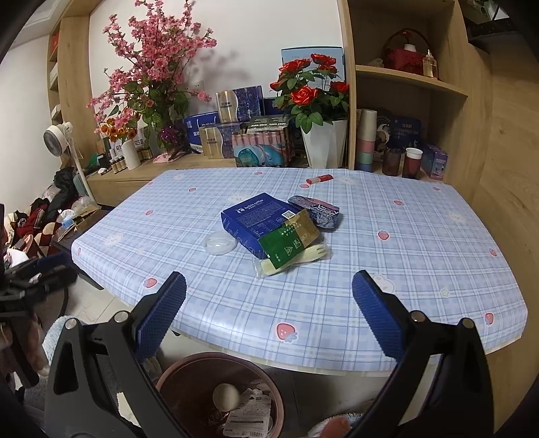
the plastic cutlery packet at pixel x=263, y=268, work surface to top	0.022 meters
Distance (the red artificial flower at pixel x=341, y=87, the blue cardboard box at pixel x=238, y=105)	0.479 meters
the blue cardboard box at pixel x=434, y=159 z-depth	0.592 meters
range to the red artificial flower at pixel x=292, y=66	0.502 meters
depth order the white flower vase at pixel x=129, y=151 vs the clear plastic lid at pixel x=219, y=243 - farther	the white flower vase
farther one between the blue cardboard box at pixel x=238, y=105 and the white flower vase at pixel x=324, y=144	the blue cardboard box
